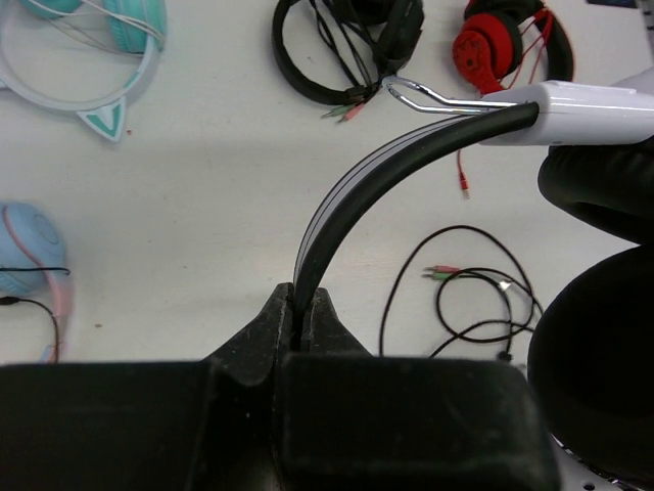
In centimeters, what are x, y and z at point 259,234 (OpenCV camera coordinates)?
(-7.0, -1.7, 46.9)

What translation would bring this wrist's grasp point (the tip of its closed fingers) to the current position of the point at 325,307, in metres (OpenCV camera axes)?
(0.007, 0.000, -0.031)

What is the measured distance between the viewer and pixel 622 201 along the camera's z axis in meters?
0.126

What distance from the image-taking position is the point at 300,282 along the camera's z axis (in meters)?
0.121

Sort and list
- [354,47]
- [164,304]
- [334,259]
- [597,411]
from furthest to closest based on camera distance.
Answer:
1. [354,47]
2. [334,259]
3. [164,304]
4. [597,411]

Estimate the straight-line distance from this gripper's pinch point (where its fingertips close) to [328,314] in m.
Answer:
0.039

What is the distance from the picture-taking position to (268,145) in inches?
19.27

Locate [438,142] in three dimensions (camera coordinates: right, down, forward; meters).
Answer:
(0.034, -0.030, 0.113)

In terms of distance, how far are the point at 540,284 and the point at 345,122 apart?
340 mm

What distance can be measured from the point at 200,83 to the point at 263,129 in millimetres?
93

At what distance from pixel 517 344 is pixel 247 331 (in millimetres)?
511

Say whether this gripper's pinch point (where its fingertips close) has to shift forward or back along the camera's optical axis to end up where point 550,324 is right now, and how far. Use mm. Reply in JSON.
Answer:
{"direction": "forward", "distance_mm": 28}

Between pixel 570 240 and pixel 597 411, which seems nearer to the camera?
pixel 597 411

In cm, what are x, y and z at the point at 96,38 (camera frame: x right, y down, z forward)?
(-26.0, -24.6, 46.3)

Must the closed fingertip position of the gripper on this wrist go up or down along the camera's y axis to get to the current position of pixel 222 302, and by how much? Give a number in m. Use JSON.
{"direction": "down", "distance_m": 0.042}

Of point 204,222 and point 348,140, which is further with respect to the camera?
point 348,140

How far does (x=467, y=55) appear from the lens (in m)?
0.522

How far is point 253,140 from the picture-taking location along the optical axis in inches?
19.15

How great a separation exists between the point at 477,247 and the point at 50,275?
487mm

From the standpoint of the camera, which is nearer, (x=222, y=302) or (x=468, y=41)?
(x=222, y=302)

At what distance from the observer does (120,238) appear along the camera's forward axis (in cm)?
43.5

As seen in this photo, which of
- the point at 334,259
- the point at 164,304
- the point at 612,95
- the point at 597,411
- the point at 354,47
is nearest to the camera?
the point at 612,95

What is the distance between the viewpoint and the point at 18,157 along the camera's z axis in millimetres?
426

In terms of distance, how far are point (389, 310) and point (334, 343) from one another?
0.410m

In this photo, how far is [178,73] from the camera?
48.0 centimetres

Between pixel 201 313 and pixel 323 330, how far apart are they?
370 millimetres

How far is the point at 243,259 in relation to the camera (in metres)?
0.461
